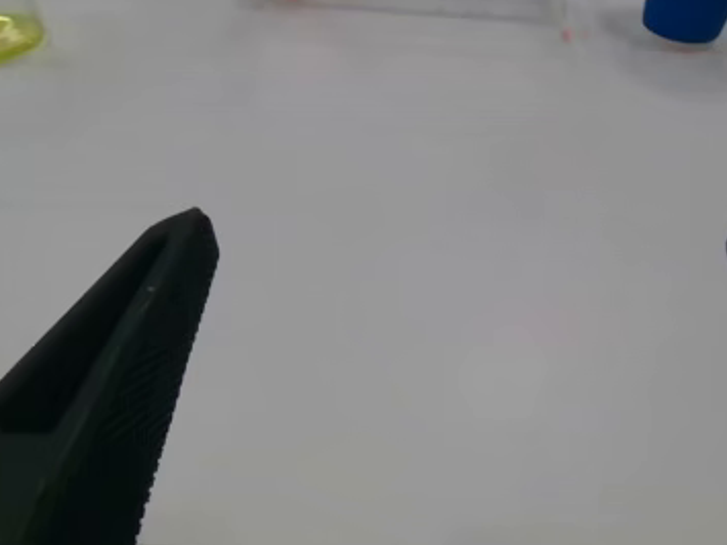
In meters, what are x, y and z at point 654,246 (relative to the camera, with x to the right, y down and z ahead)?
(0.146, -0.013, 0.320)

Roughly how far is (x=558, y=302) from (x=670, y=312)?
51mm

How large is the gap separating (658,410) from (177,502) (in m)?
0.18

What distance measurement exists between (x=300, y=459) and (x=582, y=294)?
147mm

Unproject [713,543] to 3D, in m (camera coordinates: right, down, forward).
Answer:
(0.119, 0.093, 0.216)

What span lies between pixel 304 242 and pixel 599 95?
0.23 m

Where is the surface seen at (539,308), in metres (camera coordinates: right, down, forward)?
(0.079, 0.016, 0.293)

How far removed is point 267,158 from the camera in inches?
14.65

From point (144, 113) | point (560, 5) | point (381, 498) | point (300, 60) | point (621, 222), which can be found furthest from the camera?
point (560, 5)

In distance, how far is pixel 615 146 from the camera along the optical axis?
0.38 metres

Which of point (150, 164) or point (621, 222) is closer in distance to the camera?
point (621, 222)

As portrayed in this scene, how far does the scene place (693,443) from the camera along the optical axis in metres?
0.24

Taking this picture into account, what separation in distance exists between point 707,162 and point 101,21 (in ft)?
1.39

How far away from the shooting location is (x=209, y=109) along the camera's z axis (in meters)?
0.41

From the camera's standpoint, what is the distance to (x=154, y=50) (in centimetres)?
46.1

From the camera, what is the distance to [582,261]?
313mm

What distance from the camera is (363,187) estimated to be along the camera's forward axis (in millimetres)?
354

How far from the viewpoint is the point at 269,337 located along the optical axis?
284 millimetres

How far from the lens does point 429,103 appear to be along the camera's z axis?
415mm

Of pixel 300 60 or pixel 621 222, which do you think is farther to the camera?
pixel 300 60

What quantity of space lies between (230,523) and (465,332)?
0.12 meters

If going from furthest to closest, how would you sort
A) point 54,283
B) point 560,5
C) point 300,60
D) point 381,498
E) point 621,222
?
point 560,5 > point 300,60 > point 621,222 > point 54,283 > point 381,498

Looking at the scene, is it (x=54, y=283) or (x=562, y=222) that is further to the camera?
(x=562, y=222)
